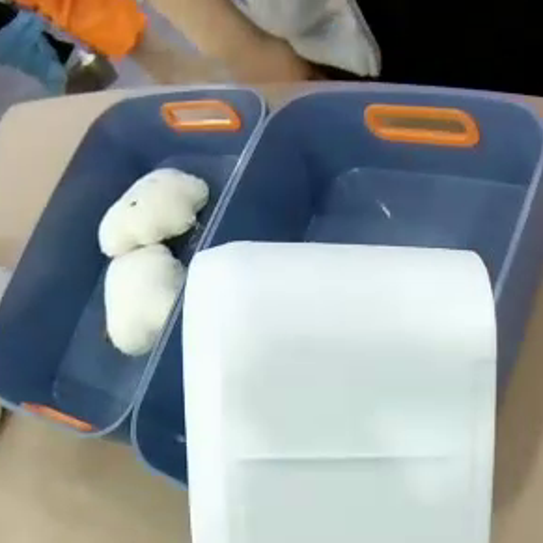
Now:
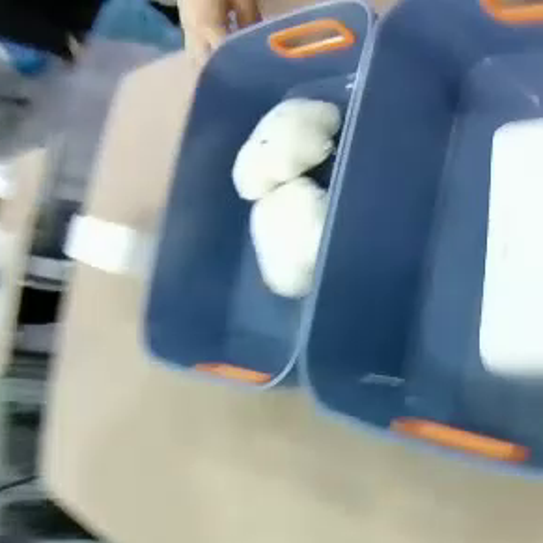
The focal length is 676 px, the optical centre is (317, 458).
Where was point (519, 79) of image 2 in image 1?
[380, 193]
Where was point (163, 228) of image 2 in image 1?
[16, 264]
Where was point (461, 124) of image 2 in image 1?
[318, 224]
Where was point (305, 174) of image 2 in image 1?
[164, 242]
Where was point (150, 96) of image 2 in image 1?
[29, 131]
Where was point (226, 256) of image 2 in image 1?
[73, 304]
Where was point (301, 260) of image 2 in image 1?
[146, 321]
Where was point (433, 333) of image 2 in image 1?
hidden
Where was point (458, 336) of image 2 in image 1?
hidden
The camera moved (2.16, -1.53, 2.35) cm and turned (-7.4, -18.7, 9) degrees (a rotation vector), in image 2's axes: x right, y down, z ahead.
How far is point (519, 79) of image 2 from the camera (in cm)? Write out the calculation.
In image 1: (380, 193)
Lens distortion: too large to triangulate
Estimated depth ≈ 38.6 cm
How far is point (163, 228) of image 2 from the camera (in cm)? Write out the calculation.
In image 1: (16, 264)
Lens distortion: too large to triangulate
Estimated depth ≈ 51.8 cm
